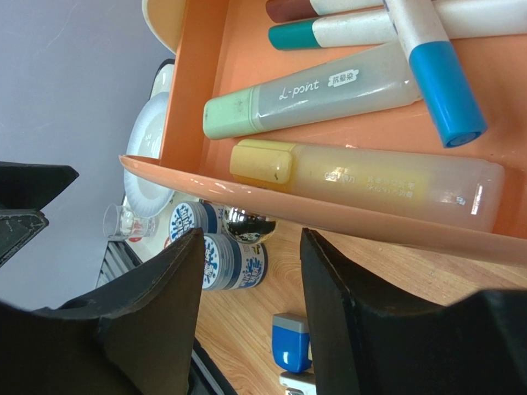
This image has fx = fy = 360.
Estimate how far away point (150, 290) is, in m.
0.083
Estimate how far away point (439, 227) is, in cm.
8.1
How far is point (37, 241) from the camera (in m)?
0.700
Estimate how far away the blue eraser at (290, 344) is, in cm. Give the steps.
True span ≈ 5.7 cm
Edge pixels: (288, 313), (293, 372)
Span in the image = √((293 - 288)² + (372 - 313)²) = 59 px
Depth = focal length · true span / span in the image = 360 · 5.7 / 59 = 34.8 cm
